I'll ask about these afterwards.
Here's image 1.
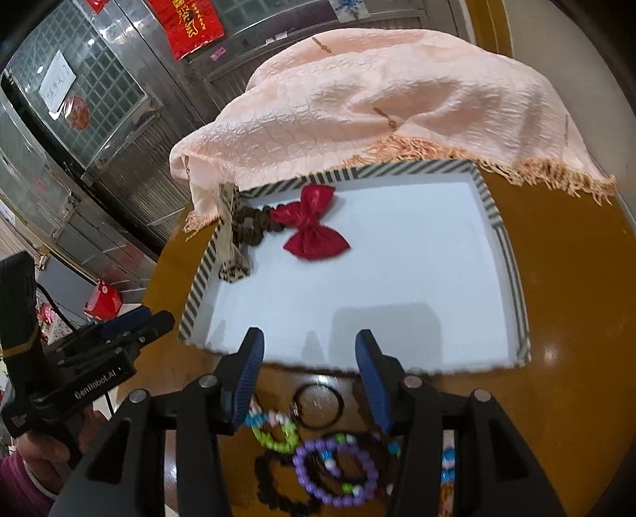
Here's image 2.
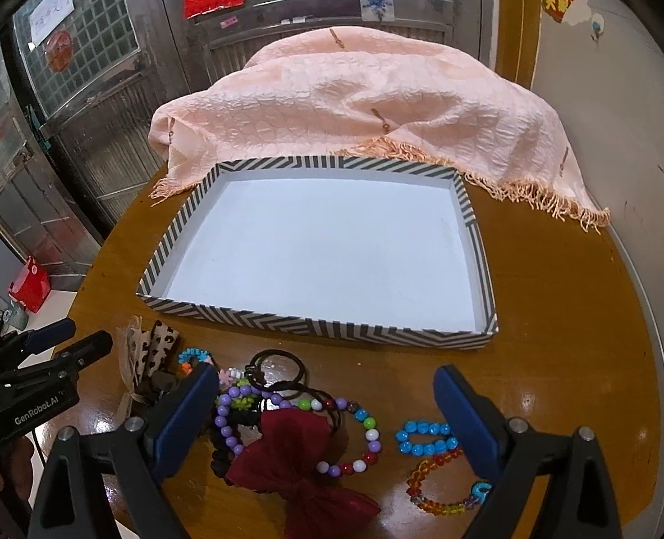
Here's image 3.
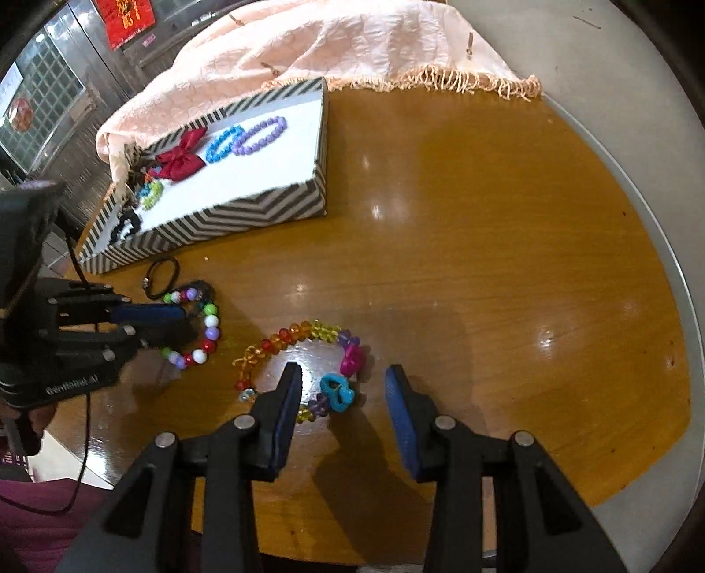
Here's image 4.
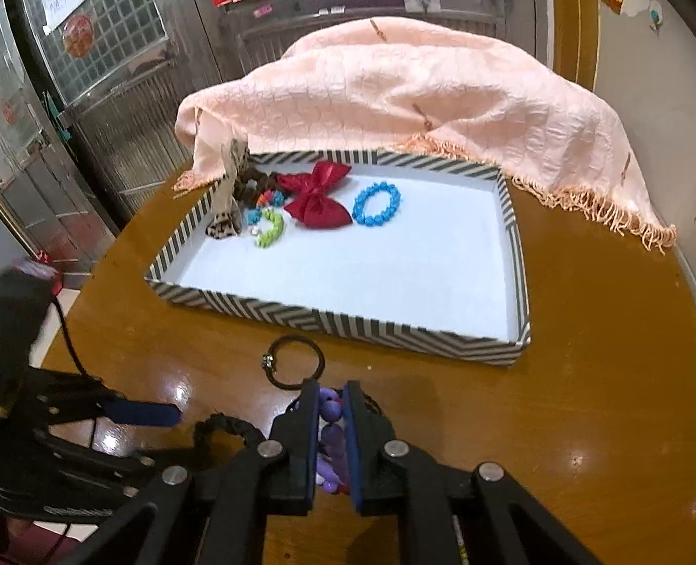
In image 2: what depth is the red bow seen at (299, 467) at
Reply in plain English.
Estimated at 145 mm.
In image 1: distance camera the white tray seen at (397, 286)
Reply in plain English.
215 mm or so.
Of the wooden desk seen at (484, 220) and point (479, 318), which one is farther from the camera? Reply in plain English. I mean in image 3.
The wooden desk seen at (484, 220) is more distant.
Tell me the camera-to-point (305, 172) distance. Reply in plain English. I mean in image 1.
I'd say 358 mm.
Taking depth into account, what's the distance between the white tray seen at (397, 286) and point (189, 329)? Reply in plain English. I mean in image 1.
approx 228 mm
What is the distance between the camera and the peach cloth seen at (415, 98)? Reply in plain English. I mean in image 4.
The camera is 380 mm from the peach cloth seen at (415, 98).
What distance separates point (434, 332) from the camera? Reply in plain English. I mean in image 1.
It's roughly 181 mm from the lens.
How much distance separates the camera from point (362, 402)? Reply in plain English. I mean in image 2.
193 mm or so.
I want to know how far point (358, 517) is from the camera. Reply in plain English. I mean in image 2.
127 mm or so.
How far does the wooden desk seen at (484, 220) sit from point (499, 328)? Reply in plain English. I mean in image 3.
It comes to 79 mm.
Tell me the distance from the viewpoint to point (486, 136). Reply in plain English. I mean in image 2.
Its depth is about 316 mm.
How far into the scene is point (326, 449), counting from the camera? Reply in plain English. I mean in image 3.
It's roughly 129 mm from the lens.
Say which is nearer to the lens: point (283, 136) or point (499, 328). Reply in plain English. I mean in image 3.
Going with point (499, 328).
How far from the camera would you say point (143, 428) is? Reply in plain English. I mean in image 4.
That's 194 mm.
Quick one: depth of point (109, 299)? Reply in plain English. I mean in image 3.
Maybe 140 mm.
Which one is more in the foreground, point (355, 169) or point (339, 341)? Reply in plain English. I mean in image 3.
Going with point (339, 341).
